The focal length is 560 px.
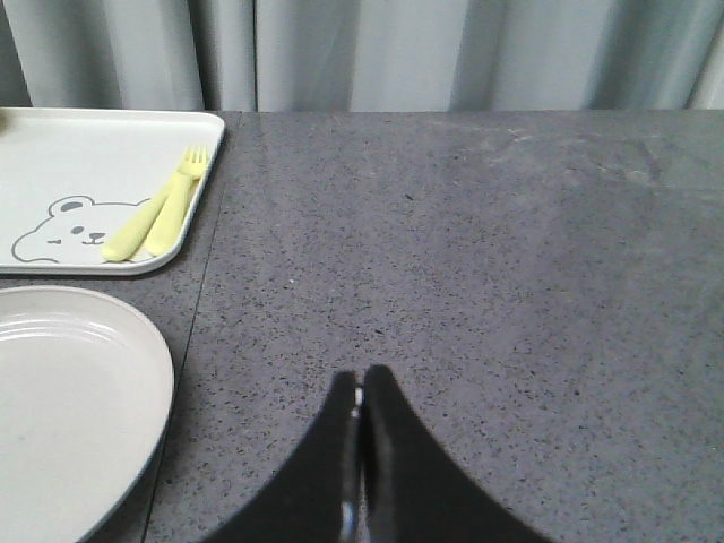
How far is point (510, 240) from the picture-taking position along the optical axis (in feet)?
1.536

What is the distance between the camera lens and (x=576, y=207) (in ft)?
1.686

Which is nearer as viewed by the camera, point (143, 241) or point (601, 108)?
point (143, 241)

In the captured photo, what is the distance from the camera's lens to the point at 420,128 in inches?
25.15

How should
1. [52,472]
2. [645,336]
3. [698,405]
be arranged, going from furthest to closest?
[645,336]
[698,405]
[52,472]

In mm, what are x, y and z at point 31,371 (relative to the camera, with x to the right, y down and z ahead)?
(-198, 68, 339)

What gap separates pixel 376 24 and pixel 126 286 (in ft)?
1.337

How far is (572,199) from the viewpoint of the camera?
1.722ft

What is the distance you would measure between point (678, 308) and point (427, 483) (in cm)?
40.3

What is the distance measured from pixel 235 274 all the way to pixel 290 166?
17.1cm

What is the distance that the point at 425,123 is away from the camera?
648 mm

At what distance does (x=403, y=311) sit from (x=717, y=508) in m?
0.208

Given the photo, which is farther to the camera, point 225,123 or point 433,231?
point 225,123

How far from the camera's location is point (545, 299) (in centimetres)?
41.1

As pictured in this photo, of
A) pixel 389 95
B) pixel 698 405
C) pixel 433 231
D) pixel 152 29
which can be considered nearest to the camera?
pixel 698 405

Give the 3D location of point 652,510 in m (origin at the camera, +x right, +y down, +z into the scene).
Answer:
(0.149, 0.128, 0.286)

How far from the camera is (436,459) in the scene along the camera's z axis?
0.257 ft

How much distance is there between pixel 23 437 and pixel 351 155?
384 mm

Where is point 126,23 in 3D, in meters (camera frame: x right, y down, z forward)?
(-0.247, -0.250, 0.597)

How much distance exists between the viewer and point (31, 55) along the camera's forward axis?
1.968 ft

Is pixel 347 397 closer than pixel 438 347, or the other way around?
pixel 347 397

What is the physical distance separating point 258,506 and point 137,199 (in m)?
0.464

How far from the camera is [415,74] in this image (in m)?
0.661
